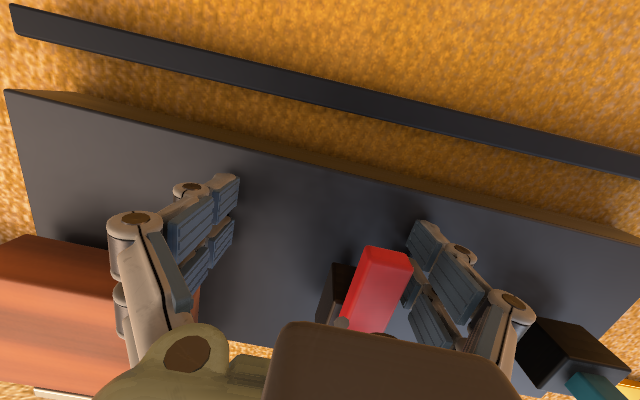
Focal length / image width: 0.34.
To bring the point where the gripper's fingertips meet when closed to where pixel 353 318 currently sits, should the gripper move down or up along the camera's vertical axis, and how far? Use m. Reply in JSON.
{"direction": "down", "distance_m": 0.031}

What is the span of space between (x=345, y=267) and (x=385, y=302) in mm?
48

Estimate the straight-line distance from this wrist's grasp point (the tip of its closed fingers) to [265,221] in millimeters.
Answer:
37

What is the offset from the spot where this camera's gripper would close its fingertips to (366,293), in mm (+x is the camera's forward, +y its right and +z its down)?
(-47, 19, 18)

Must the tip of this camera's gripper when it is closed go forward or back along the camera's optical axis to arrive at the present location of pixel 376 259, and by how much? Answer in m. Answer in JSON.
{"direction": "back", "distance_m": 0.052}

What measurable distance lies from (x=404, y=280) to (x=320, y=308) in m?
0.074

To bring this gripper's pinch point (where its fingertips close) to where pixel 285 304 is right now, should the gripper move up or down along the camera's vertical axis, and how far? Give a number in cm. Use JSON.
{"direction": "down", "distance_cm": 5.6}

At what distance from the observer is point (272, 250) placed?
0.160 metres

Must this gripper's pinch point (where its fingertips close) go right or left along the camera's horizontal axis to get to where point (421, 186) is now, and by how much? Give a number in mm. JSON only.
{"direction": "right", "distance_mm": 65}

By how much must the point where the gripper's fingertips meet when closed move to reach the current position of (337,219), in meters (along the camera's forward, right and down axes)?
(0.003, 0.010, -0.010)

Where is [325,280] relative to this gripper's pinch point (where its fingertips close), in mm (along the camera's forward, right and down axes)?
(21, 3, 35)

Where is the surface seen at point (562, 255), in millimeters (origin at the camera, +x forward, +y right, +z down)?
(158, 161, 37)

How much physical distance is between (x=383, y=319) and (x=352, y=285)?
20 mm

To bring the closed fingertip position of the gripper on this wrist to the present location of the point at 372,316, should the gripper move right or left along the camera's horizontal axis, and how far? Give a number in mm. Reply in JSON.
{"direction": "right", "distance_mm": 23}

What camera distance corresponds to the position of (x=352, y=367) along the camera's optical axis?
1.05 inches

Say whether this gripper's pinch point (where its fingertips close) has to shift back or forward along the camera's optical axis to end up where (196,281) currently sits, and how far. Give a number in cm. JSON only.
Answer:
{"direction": "back", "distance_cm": 3.7}

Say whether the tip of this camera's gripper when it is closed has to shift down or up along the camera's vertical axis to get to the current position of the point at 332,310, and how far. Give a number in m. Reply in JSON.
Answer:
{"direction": "down", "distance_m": 0.036}

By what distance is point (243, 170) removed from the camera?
14.0cm

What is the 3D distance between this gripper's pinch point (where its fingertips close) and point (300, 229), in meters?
0.015

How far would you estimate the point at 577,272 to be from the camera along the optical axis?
16.2 cm
